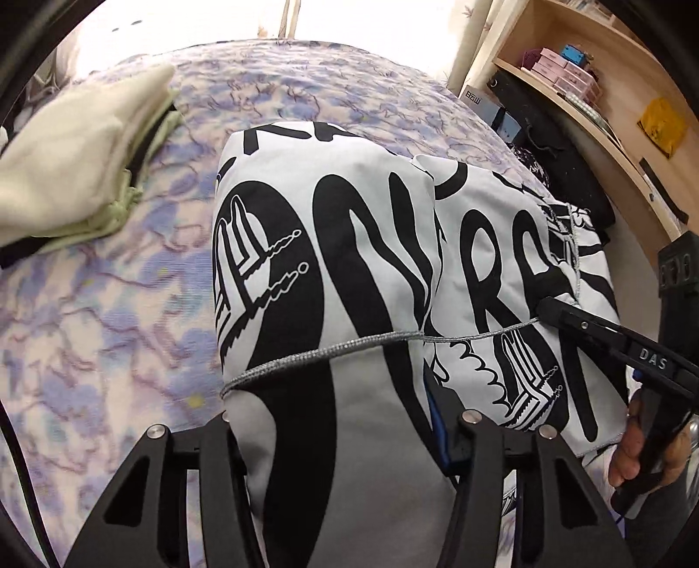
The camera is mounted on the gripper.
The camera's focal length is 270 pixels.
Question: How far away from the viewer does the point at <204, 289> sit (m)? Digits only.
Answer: 0.198

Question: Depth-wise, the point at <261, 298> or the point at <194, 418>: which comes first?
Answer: point at <261, 298>

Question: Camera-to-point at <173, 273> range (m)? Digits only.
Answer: 0.194

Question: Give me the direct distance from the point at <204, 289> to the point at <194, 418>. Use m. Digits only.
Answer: 0.103

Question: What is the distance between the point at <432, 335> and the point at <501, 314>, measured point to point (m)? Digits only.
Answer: 0.057

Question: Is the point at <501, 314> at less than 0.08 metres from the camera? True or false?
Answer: false

